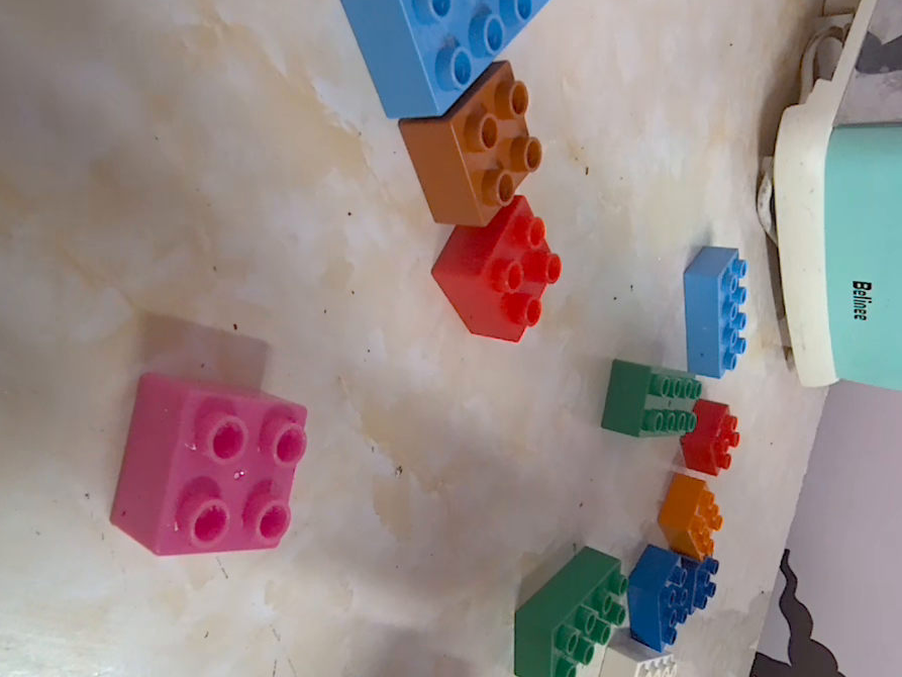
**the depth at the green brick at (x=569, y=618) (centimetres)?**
Somewhere near 28.6 centimetres.

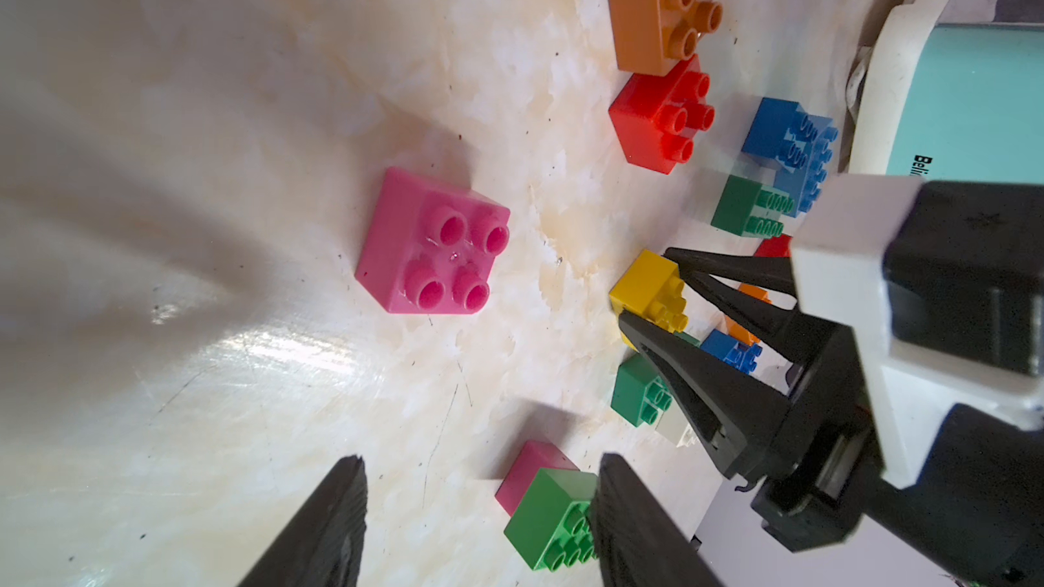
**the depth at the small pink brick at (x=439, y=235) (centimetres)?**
Somewhere near 10.1 centimetres.

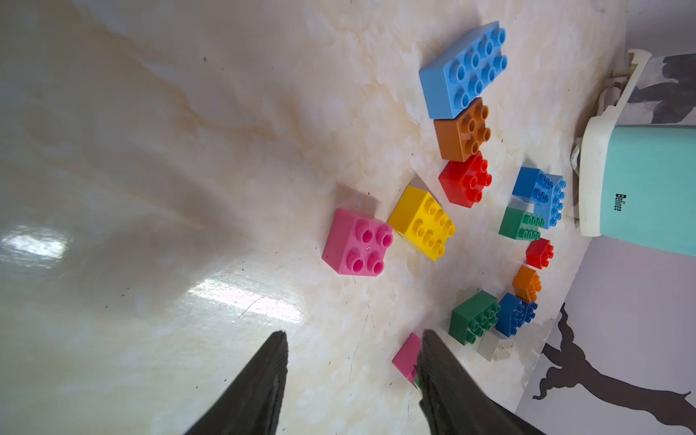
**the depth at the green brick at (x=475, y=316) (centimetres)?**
Somewhere near 25.6 centimetres.

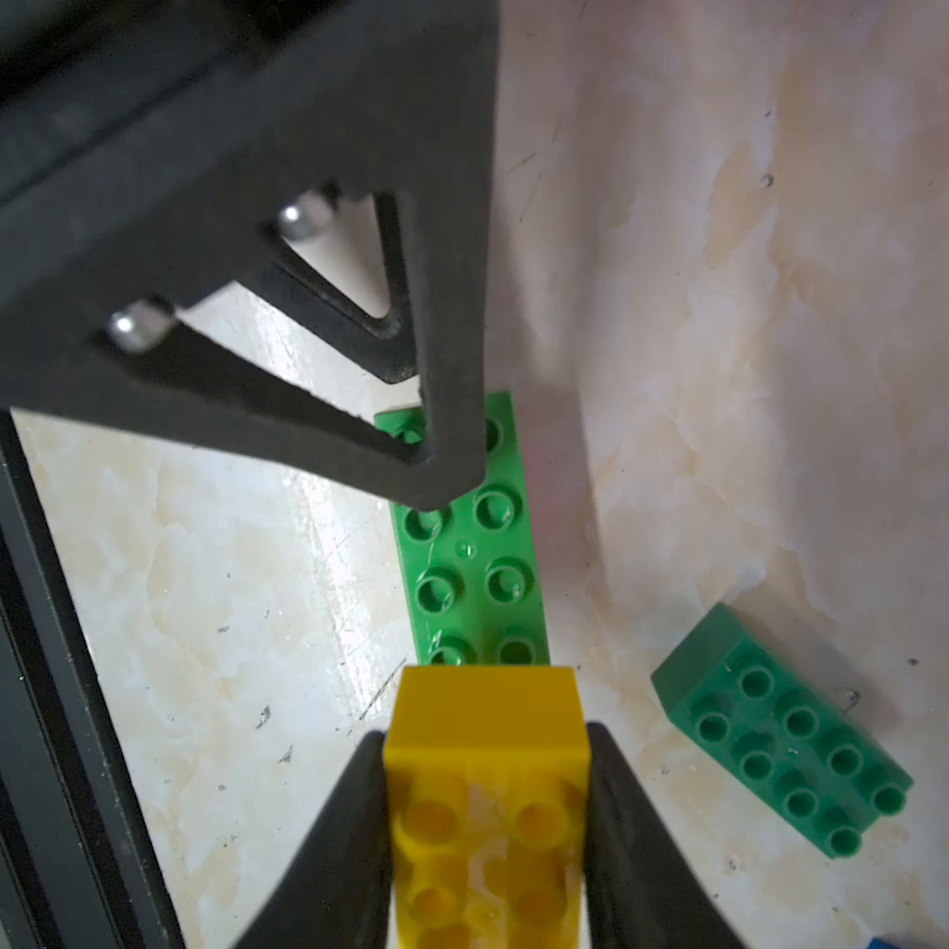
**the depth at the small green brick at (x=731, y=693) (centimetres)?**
Somewhere near 14.7 centimetres.

